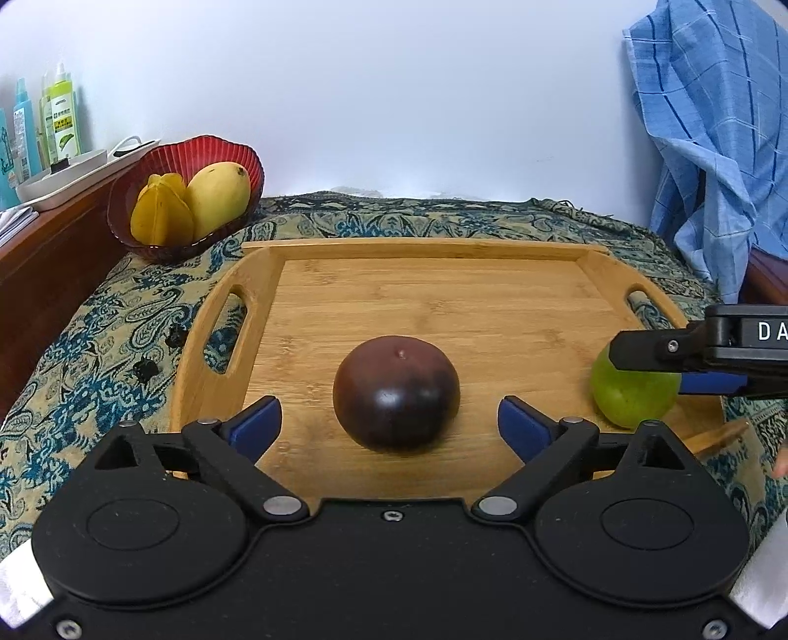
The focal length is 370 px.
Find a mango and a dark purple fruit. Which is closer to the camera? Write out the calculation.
Mango: at (220, 189), depth ~ 36.4 cm
Dark purple fruit: at (395, 387), depth ~ 16.6 cm
Comparison: 16.6 < 36.4
Answer: dark purple fruit
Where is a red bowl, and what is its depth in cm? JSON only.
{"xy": [184, 158], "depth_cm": 45.6}
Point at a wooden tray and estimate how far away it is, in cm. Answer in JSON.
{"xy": [521, 316], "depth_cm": 28.2}
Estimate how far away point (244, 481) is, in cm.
6.6
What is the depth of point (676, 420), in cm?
19.1
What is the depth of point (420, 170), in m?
0.616
